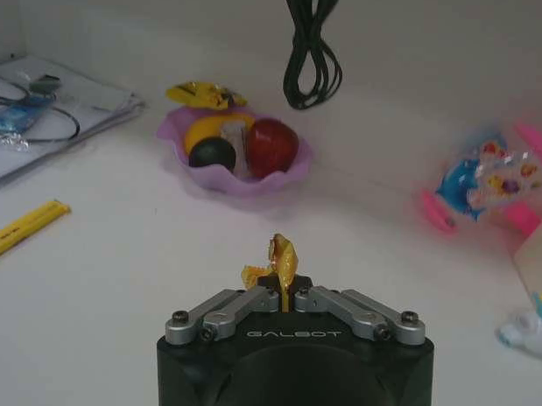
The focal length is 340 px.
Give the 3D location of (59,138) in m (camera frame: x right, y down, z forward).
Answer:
(-0.274, -0.083, 0.435)

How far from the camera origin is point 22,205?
0.36 meters

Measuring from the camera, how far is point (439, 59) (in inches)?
19.05

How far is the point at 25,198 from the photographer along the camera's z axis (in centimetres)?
36.5

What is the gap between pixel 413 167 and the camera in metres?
0.57

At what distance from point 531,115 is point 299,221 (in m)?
0.37

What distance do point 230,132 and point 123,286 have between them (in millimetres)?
264

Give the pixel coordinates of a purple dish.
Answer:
[239,170]

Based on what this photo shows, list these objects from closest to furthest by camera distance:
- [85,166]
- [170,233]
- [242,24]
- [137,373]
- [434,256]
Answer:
[137,373] → [170,233] → [85,166] → [434,256] → [242,24]

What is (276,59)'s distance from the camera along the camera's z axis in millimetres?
531

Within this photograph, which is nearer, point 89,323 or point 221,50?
point 89,323

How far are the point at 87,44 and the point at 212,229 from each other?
429 millimetres

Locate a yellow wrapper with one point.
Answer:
[278, 260]

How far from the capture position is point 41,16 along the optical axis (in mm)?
568

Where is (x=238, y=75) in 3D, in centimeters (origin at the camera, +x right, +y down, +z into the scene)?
(-5.3, -20.7, 55.5)

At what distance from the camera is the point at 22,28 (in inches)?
23.07

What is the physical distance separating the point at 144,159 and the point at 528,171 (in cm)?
51.2

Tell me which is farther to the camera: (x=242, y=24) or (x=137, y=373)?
(x=242, y=24)

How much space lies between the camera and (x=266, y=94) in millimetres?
561
